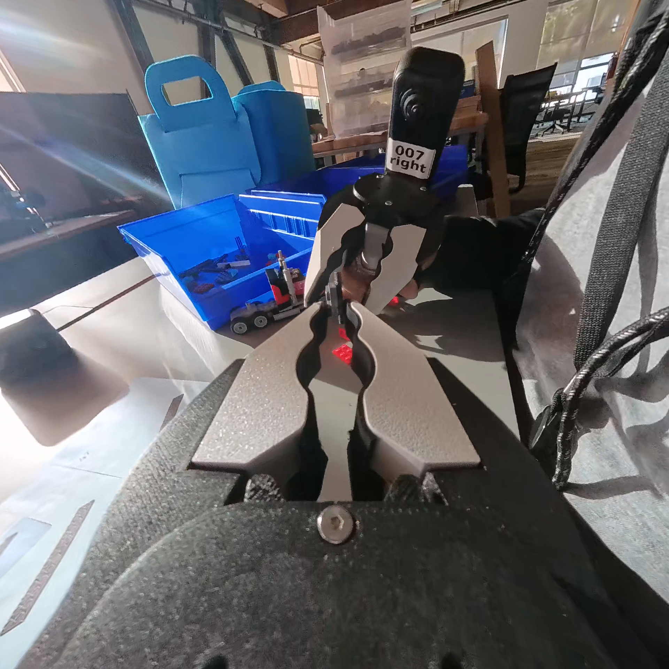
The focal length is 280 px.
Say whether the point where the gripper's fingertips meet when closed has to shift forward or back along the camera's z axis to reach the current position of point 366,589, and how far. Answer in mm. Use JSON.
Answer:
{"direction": "back", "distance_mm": 109}

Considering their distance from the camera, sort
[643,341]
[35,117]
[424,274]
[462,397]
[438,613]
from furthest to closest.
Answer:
[35,117]
[424,274]
[643,341]
[462,397]
[438,613]

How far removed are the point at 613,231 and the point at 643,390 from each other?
0.08 metres

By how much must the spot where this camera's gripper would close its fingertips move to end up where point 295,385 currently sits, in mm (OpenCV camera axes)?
(-12, 32, -68)

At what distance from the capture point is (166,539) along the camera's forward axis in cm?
4.8

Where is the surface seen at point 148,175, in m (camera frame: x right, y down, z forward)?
(-2.172, -1.855, 3.273)

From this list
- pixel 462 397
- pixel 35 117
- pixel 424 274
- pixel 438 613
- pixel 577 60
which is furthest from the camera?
pixel 577 60

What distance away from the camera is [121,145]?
3.56 metres

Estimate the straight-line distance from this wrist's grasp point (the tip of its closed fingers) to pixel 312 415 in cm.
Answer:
9.5

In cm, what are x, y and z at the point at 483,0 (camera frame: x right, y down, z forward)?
(264.7, -594.1, 498.7)

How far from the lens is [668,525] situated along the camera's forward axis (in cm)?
11.6

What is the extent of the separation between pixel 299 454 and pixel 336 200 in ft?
0.71

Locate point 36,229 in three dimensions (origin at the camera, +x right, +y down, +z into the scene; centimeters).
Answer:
(-201.8, -71.4, 190.2)

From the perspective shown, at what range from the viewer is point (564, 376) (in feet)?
0.59

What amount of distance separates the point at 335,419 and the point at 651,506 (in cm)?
16.8

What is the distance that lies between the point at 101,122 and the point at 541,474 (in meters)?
5.07

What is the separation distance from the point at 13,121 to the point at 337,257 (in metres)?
4.48

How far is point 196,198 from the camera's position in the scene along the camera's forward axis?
69.0 centimetres

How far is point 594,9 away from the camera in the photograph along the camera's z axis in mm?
4485

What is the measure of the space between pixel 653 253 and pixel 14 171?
175.43 inches

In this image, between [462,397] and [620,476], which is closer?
[462,397]

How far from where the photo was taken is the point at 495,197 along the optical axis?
5.432ft

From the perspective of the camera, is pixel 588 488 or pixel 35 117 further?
pixel 35 117

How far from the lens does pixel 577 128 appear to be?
4.62 m

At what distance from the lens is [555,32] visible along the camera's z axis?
4855 millimetres

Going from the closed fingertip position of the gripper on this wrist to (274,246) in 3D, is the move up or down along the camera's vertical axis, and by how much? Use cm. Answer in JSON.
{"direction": "up", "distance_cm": 14.5}
